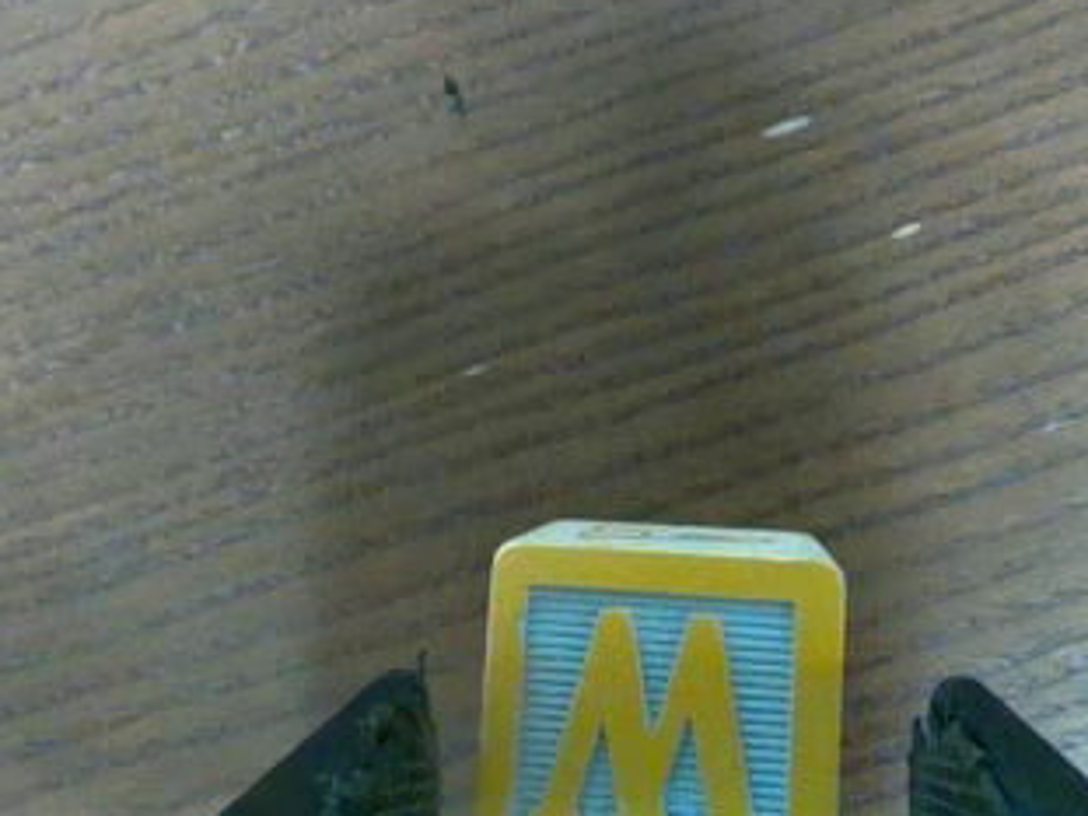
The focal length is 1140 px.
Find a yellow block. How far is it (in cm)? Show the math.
Pixel: (655, 810)
Edges: (482, 711), (839, 730)
Size in pixels = √((839 − 482)² + (730 − 711)²) = 358 px
Actual size ≈ 2.8 cm
Depth = focal length × actual size ÷ size in pixels = 1140 × 2.8 ÷ 358 = 8.9 cm
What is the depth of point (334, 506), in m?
0.126
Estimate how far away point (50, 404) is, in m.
0.129
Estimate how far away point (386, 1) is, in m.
0.132
